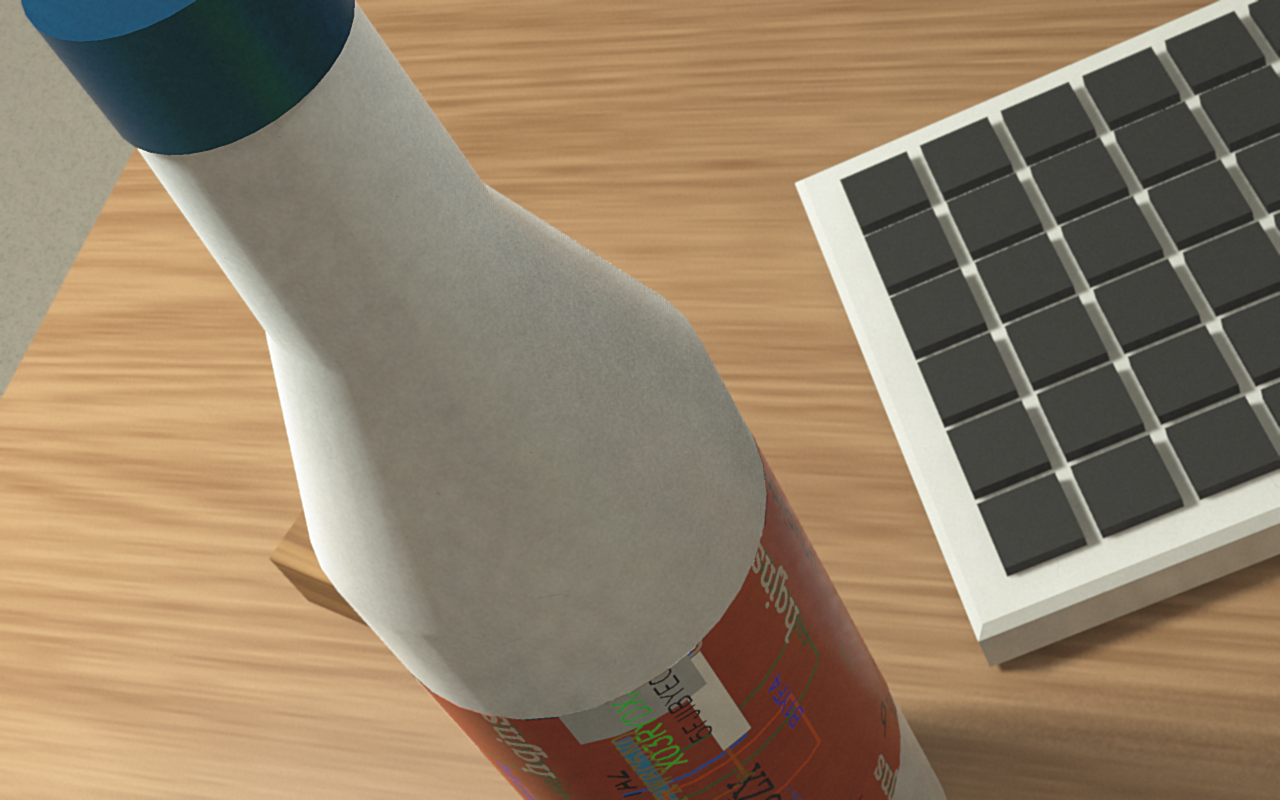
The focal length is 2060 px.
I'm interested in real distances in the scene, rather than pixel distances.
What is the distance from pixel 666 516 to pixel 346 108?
7.2cm

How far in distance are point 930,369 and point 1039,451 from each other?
32 mm

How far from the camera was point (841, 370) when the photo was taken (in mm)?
446

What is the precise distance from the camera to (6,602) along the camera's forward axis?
0.49 m

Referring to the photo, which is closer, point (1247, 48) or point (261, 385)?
point (1247, 48)

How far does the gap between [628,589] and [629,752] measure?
0.04 metres

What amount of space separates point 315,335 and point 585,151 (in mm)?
284

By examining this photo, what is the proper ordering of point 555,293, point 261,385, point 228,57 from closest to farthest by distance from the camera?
1. point 228,57
2. point 555,293
3. point 261,385

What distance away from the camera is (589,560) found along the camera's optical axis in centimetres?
25.8

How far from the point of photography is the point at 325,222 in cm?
22.5

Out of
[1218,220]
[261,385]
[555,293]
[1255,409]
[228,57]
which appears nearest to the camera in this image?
[228,57]

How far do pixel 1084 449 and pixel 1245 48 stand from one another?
104mm

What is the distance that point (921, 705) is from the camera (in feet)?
1.28

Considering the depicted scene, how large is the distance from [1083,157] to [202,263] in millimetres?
236

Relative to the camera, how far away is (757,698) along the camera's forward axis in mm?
293

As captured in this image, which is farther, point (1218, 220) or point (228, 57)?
point (1218, 220)

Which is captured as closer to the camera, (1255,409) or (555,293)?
(555,293)

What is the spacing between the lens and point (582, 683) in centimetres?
27.3

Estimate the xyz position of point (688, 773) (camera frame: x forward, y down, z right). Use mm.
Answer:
(295, 54, 7)

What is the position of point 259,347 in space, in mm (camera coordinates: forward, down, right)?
(516, -13, -95)

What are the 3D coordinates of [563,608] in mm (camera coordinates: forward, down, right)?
(260, 26, -10)

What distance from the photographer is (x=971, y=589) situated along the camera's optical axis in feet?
1.27

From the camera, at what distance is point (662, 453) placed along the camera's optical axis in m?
0.26
